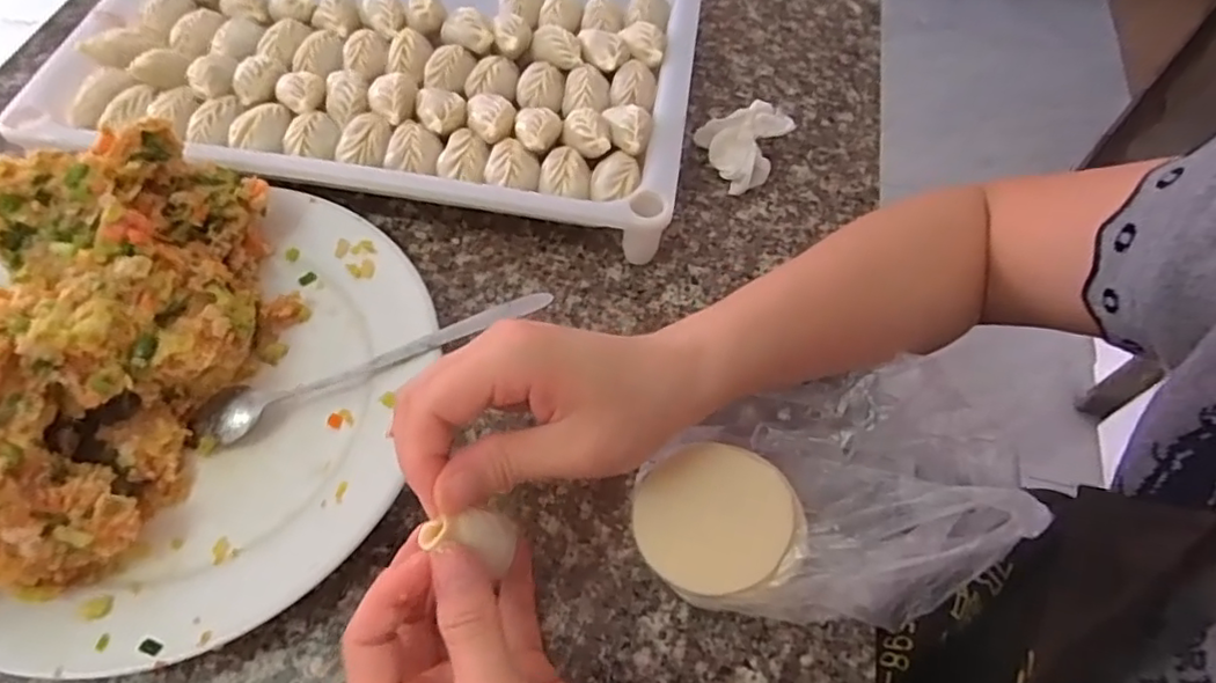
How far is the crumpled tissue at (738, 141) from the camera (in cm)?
44.9
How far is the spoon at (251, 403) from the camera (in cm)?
34.8
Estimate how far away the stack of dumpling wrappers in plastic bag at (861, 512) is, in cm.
30.4
